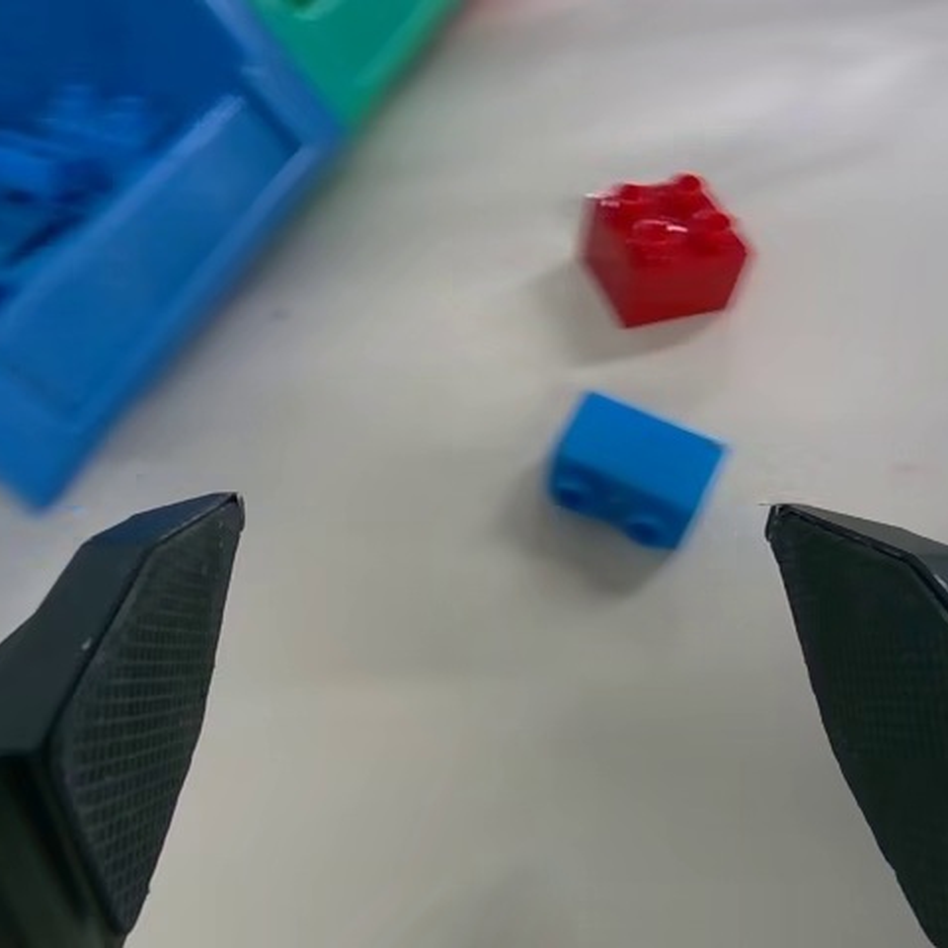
Grasp planning: width of the red block at 668,249? Roughly is fine. Say it as you would aloud.
Four centimetres.
Give me the direct distance from the blue block at 634,469 to the red block at 668,249. Roughly is fine. Say it as you would aloud.
Six centimetres.
If you measured from the camera, would the red block at 668,249 or the blue block at 634,469 be closer?
The blue block.
